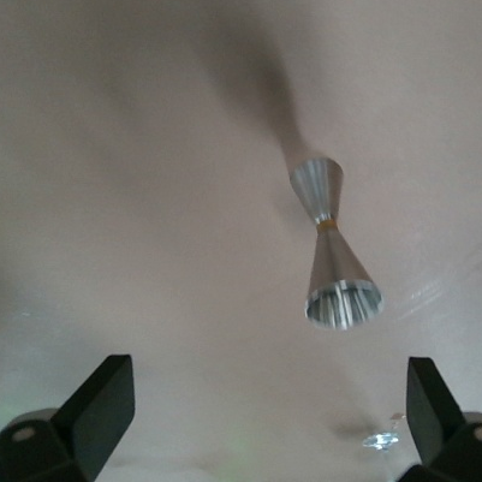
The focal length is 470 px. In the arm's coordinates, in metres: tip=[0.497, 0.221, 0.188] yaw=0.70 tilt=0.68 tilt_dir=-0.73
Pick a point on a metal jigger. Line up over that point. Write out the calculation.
Metal jigger: pixel (345, 298)
Going straight down, the gripper lands at: (245, 101)
Error right in the picture ~ 0.047 m
Error up in the picture ~ -0.076 m
Picture right, in the arm's axes = (cos(yaw), sin(yaw)) = (cos(0.70), sin(0.70)) = (0.765, 0.644)
Picture up, in the arm's axes = (-sin(yaw), cos(yaw)) = (-0.644, 0.765)
Move = error right * picture right + error up * picture up = 0.047 * (0.765, 0.644) + (-0.076) * (-0.644, 0.765) = (0.085, -0.028) m
Target = tip + move = (0.497, 0.221) + (0.085, -0.028) = (0.582, 0.193) m
Length of the move = sqrt(0.085**2 + (-0.028)**2) = 0.089 m
Lined up before moving (within 0.02 m)? 0.089 >= 0.02, so no
